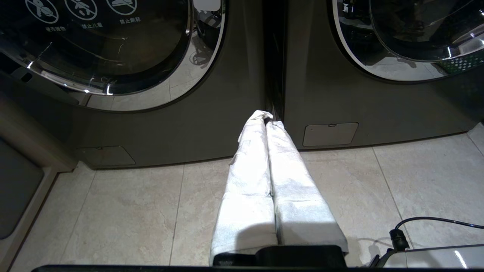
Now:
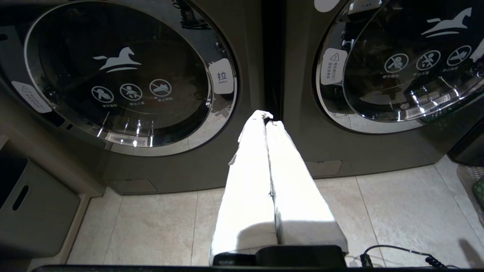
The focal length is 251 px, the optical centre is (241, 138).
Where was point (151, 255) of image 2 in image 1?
[124, 238]
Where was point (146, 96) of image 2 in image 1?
[103, 14]
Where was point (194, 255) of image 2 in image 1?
[177, 237]
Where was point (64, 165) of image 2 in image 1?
[14, 125]
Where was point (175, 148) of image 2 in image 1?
[150, 98]
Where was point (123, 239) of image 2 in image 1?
[92, 219]
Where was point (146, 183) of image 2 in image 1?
[120, 152]
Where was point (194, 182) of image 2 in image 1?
[179, 152]
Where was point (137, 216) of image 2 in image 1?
[111, 193]
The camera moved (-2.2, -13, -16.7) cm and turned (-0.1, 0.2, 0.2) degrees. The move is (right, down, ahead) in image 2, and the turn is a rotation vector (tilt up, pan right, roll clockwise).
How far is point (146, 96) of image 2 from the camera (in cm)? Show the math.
Same point in image 1: (103, 14)
Lens distortion: small
Without the rotation = (103, 14) rotated by (0.1, -0.2, -0.2) degrees = (101, 14)
Parallax in y = 14 - 96 = -82 px
Pixels from centre = 14 - 138 = -124 px
Depth = (focal length · move down - pixels from centre · move ahead) / parallax = (251 · (-13) - (-124) · (-16.7)) / (-82) = (-3263 - 2070.8) / (-82) = -5333.8 / (-82) = 65.0 cm
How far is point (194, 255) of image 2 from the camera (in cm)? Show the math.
Same point in image 1: (177, 237)
Lens distortion: small
Without the rotation = (177, 237) rotated by (0.1, -0.2, -0.2) degrees = (176, 237)
Parallax in x = 176 - 194 = -18 px
Pixels from centre = 176 - 241 = -65 px
Depth = (focal length · move right - pixels from centre · move ahead) / parallax = (251 · (-2.2) - (-65) · (-16.7)) / (-18) = (-552.2 - 1085.5) / (-18) = -1637.7 / (-18) = 91.0 cm
